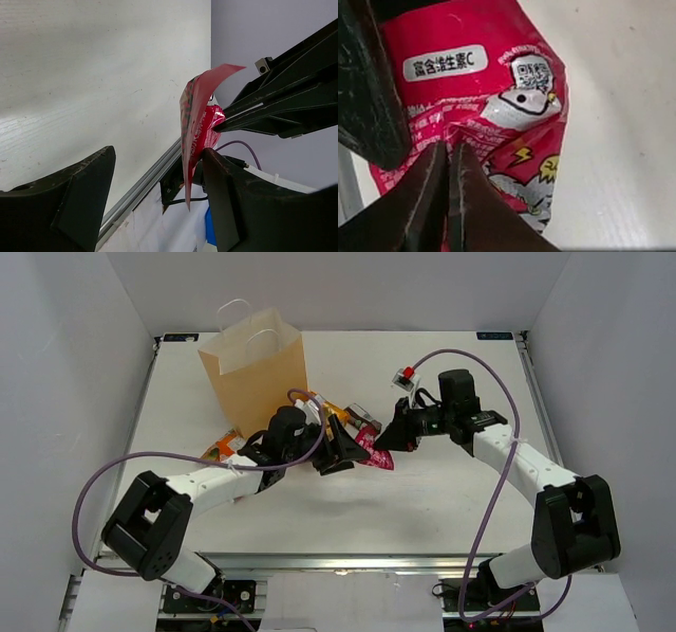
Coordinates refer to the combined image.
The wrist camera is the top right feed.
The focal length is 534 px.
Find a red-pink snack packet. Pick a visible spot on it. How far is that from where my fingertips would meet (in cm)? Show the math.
Where the fingertips would meet: at (450, 156), depth: about 14.9 cm
Red-pink snack packet: at (493, 83), depth: about 15.3 cm
Ahead = object depth - fingertip depth = 15.3 - 14.9 = 0.4 cm
Right of the fingertips: about 1.2 cm
Down from the fingertips: about -2.1 cm
Total distance = sqrt(ahead^2 + right^2 + down^2) = sqrt(0.4^2 + 1.2^2 + (-2.1)^2) = 2.5 cm
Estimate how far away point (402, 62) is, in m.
0.163
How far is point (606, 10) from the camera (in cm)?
31.4
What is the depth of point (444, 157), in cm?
13.2
